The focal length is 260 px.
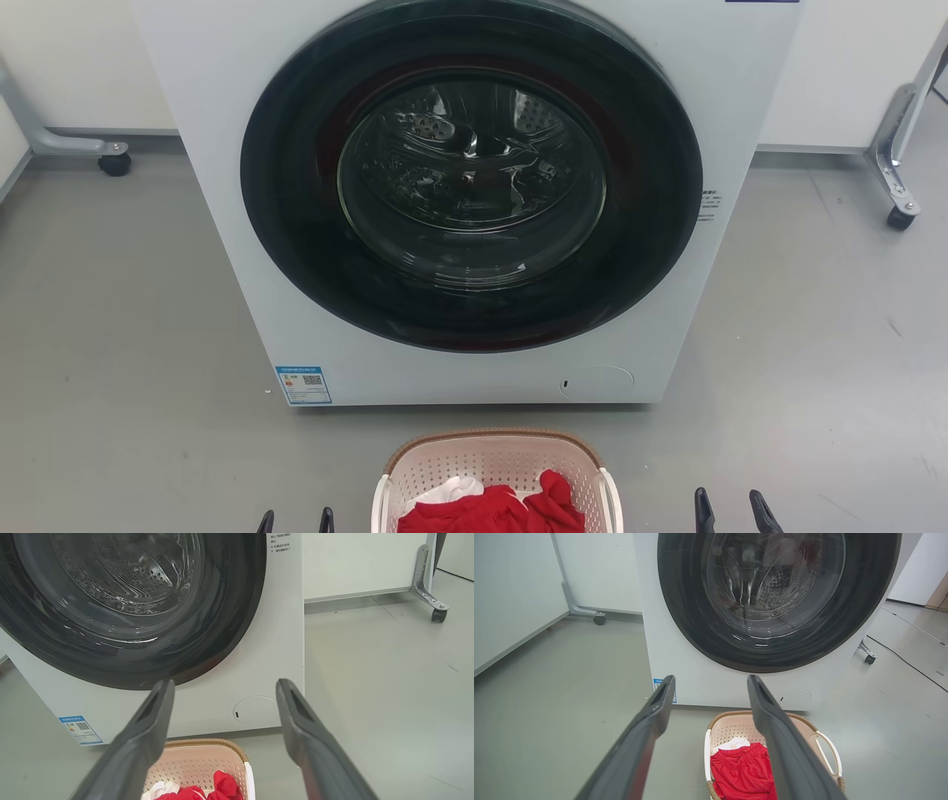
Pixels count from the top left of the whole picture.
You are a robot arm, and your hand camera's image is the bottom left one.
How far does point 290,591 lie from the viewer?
0.442m

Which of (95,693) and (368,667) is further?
(368,667)

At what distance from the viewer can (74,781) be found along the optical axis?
2.092 feet

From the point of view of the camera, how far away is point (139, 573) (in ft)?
1.535

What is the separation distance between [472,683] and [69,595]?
0.983m

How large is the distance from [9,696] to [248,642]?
1.220 metres

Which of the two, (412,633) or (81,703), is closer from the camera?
(81,703)

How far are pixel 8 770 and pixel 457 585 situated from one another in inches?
74.82

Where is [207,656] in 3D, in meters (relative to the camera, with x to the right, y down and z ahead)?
(-0.053, -0.018, 0.472)

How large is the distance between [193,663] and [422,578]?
107.9 cm

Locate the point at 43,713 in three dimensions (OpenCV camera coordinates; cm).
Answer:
(-72.8, 17.7, 94.0)

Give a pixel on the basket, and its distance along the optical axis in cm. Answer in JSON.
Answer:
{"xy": [197, 765], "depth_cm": 50.2}

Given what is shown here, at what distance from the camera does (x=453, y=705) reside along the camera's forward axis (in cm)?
62.8

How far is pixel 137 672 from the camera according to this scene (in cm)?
49.0

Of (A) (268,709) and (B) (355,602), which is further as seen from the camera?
(B) (355,602)

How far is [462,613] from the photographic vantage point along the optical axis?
98.3 centimetres

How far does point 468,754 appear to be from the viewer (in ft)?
1.686

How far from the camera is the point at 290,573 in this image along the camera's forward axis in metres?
0.426
